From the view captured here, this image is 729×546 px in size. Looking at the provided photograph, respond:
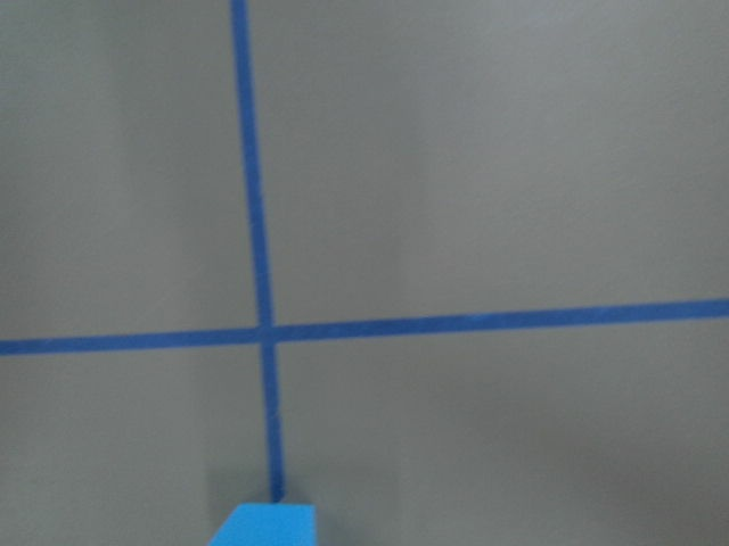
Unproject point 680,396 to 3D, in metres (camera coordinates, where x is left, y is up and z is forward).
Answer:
(-0.174, -0.069, 0.289)

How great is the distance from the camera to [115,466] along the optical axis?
0.343 meters

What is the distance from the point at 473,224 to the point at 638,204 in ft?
0.291

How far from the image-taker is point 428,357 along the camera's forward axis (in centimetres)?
30.8

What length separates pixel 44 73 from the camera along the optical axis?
330 mm

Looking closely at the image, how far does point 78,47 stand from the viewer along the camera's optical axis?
1.068ft

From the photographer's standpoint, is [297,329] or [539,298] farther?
[297,329]

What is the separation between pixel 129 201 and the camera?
1.076ft

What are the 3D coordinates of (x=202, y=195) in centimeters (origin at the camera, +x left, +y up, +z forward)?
(9.9, 4.6, 32.1)

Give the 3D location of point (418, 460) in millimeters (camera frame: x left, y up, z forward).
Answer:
(-32, -113, 313)

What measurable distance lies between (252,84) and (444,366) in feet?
0.661

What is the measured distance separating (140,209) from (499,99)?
0.737 feet

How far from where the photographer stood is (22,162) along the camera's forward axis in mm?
337

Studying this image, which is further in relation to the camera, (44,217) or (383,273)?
(44,217)

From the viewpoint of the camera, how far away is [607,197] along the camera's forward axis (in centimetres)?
28.7

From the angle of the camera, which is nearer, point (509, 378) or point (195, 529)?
point (509, 378)

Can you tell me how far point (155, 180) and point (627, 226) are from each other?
277 millimetres

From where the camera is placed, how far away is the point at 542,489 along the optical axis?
304 millimetres

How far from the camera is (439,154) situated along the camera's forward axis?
0.299m

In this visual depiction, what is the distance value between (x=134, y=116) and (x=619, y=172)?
0.936 ft

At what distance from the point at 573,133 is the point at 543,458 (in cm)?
18.5
